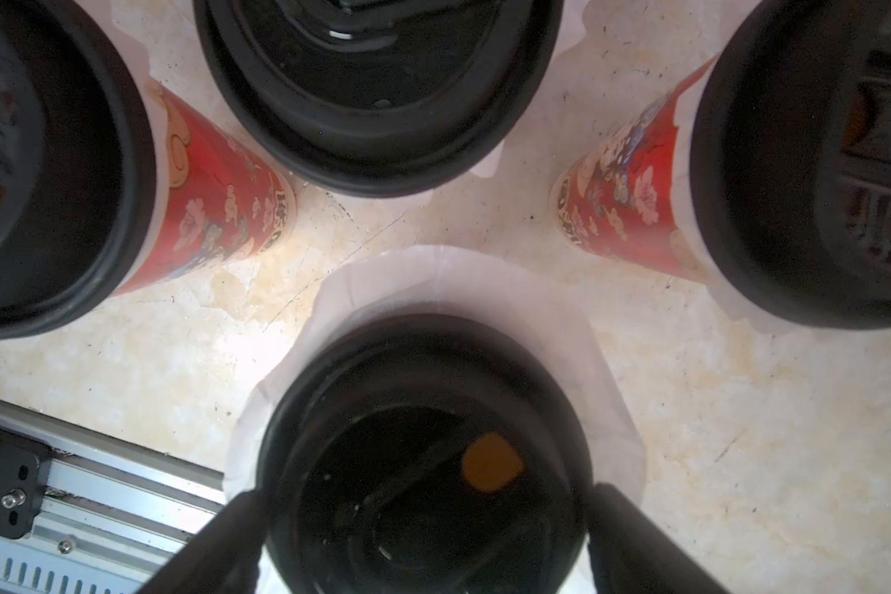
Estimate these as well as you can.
tool tip to the black plastic lid @ x=424, y=558, in tool frame
Use centimetres.
Answer: Left 0.0 centimetres, then down 0.7 centimetres, then back 0.4 centimetres
